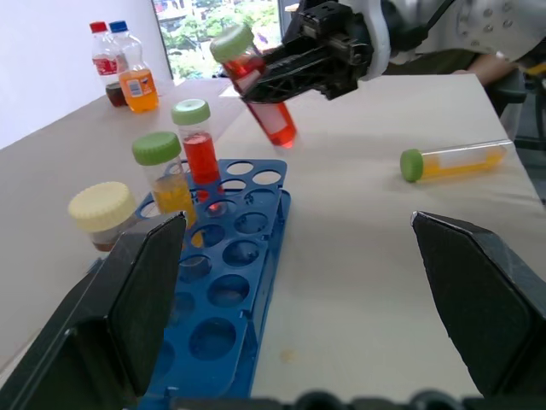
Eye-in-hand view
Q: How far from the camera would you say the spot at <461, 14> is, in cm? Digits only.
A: 25.2
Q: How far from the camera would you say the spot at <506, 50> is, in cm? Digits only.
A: 26.0
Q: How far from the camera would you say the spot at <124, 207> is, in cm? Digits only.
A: 28.1
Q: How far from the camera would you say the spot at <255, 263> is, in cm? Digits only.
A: 24.0
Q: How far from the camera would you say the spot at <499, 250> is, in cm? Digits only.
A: 7.2
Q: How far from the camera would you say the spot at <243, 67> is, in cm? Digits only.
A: 24.6
